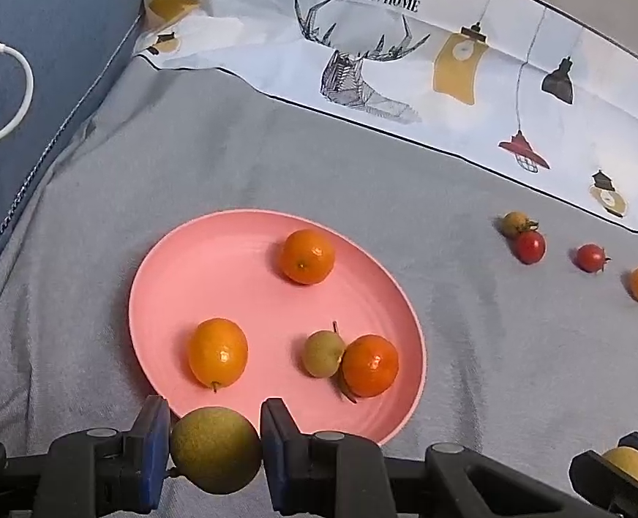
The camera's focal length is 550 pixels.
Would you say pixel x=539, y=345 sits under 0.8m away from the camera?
yes
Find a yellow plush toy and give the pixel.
not in this picture
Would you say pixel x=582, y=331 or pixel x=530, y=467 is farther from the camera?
pixel x=582, y=331
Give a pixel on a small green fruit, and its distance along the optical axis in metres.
x=322, y=353, 0.336m
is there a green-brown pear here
yes
